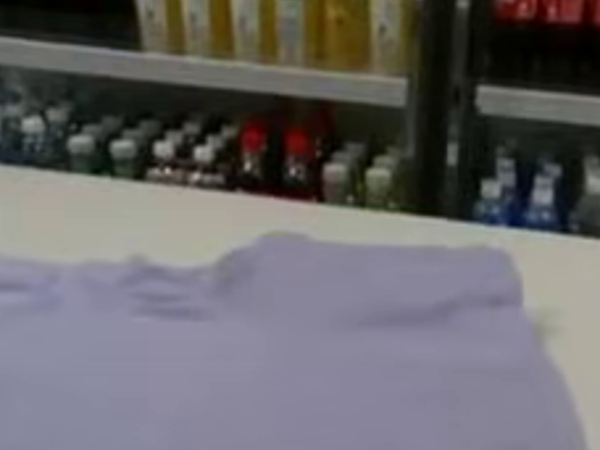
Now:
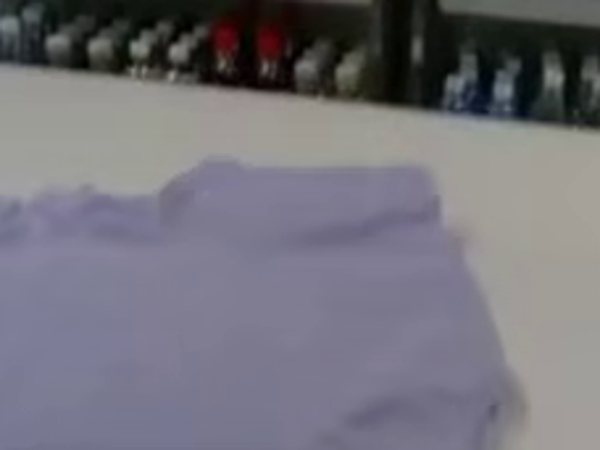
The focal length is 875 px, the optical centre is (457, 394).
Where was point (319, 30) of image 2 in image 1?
[350, 134]
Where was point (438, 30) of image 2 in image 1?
[473, 133]
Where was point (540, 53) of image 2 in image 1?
[581, 159]
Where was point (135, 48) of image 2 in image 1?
[160, 149]
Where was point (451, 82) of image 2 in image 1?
[487, 187]
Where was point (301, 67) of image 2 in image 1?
[330, 169]
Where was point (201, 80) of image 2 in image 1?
[225, 182]
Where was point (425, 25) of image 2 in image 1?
[460, 128]
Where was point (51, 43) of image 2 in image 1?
[74, 143]
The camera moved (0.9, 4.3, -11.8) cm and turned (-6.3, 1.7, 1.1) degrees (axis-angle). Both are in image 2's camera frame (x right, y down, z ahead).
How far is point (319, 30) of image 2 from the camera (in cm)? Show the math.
In image 1: (350, 134)
Lens distortion: small
With the camera's turn undone = (350, 134) rotated by (6.3, -1.7, -1.1) degrees = (313, 26)
Disparity in x = 313 − 319 = -6 px, too small to triangulate
Depth by eye ≈ 161.3 cm
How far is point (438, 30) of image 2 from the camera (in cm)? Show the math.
In image 1: (473, 133)
Lens distortion: small
With the camera's turn undone = (473, 133) rotated by (6.3, -1.7, -1.1) degrees = (441, 24)
Disparity in y = 24 − 30 = -6 px, too small to triangulate
Depth by eye ≈ 140.5 cm
